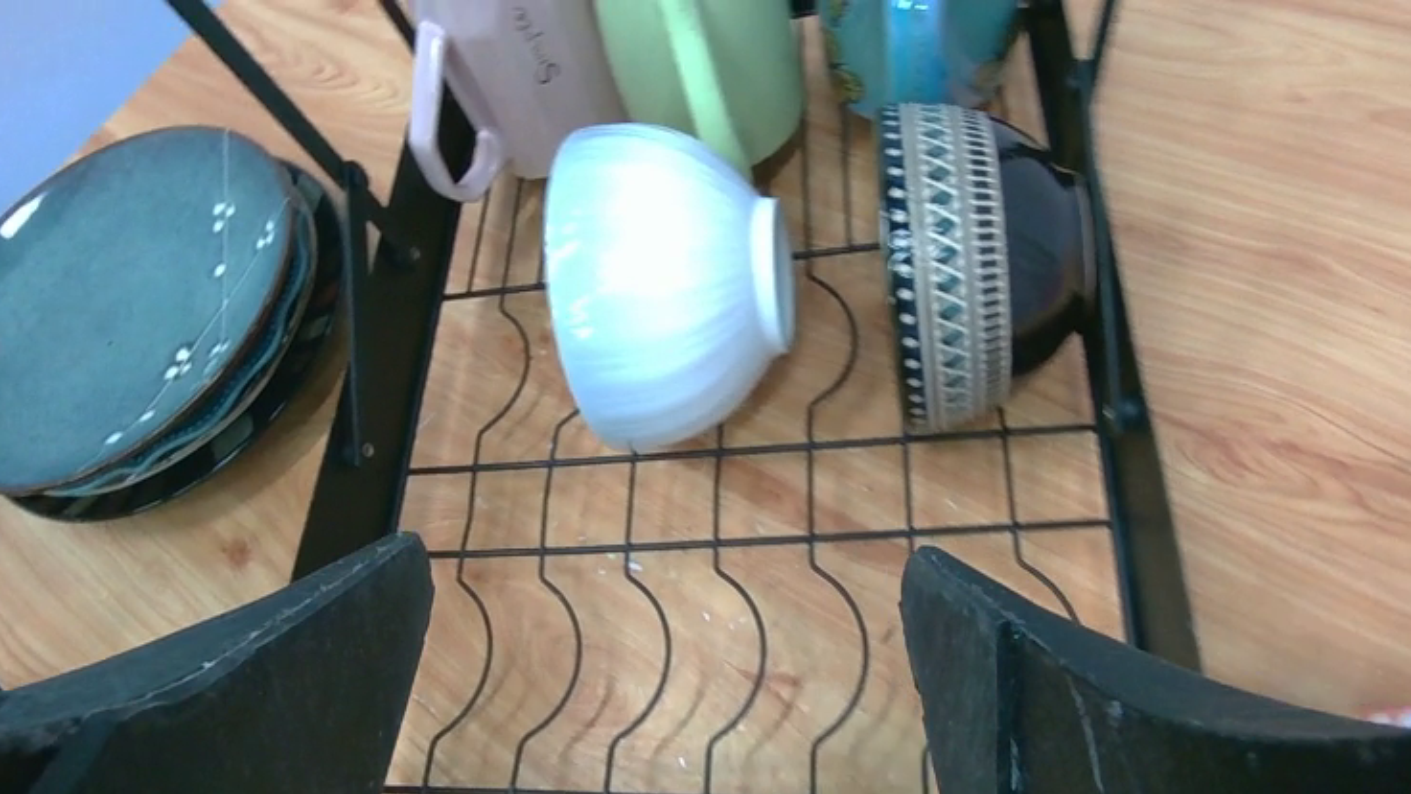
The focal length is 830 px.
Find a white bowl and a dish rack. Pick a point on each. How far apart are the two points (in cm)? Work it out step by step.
White bowl: at (666, 234), depth ≈ 25.1 cm
Dish rack: at (660, 762), depth ≈ 30.4 cm
Offset across the image ≈ 18.1 cm
Depth offset = 30.4 − 25.1 = 5.3 cm
Distance = √(offset across the image² + depth offset²) = √(18.1² + 5.3²) = 18.9 cm
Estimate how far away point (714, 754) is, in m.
0.300
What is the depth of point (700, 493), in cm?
34.4
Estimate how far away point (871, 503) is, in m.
0.324
